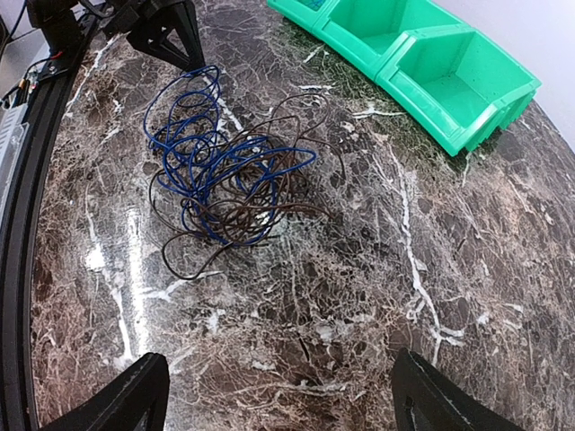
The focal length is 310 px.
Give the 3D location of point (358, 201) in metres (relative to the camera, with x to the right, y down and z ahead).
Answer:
(0.069, -0.013, 0.259)

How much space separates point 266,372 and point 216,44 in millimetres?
401

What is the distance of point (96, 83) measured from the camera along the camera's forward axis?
1.124ft

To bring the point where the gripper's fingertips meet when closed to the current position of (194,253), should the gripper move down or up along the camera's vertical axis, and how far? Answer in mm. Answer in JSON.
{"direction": "up", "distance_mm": 23}

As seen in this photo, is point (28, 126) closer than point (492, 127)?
No

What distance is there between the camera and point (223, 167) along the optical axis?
0.892 feet

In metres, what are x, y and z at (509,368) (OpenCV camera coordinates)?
(0.194, 0.128, 0.186)

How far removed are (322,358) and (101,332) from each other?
0.551ft

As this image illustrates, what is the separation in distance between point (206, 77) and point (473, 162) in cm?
32.3

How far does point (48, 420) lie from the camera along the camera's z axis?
159 mm

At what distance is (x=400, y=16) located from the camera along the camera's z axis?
0.38 meters

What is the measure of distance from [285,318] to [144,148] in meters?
0.21

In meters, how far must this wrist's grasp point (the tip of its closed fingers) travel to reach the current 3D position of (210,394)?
0.12

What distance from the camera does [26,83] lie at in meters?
0.35

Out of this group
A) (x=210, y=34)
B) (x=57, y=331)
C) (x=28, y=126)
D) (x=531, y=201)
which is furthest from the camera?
(x=210, y=34)

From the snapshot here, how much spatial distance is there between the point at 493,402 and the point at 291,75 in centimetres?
39.2

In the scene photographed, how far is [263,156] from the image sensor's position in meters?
0.28

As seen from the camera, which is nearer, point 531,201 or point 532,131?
point 531,201

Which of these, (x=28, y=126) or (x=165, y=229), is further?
(x=28, y=126)

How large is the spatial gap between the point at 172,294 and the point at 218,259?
0.04 m

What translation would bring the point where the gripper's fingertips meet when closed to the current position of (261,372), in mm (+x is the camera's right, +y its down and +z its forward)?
(-12, 55, 99)

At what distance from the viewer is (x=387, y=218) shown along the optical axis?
252mm

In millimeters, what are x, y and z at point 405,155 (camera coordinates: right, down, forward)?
(126, -60, 286)

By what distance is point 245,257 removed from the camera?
0.23 m

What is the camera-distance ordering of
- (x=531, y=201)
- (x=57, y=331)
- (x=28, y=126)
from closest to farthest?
(x=57, y=331), (x=531, y=201), (x=28, y=126)

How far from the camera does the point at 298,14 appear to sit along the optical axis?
35.9 cm

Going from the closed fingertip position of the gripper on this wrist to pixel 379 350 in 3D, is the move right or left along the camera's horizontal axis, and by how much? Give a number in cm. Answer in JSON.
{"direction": "right", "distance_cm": 7.2}
